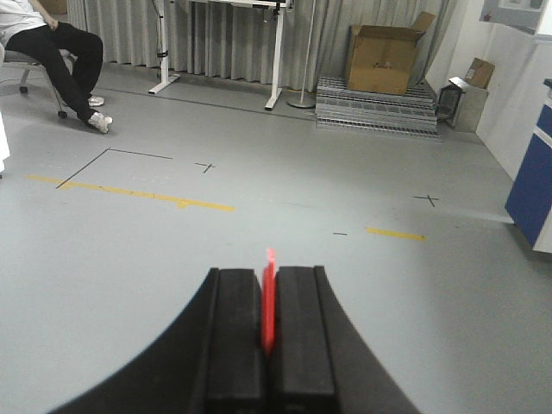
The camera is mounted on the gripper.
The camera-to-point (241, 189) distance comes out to 2.28 metres.
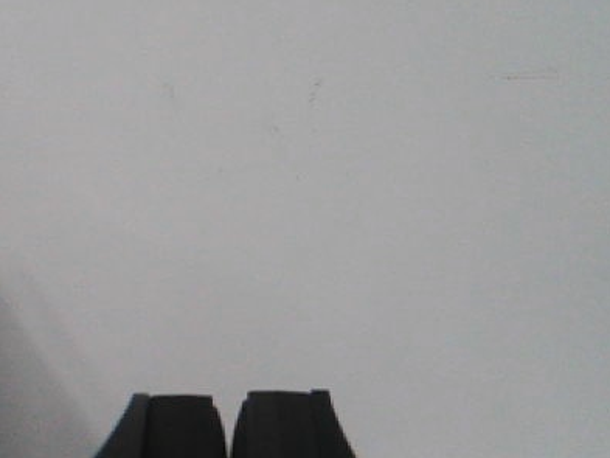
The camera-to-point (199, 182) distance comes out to 0.87 metres.
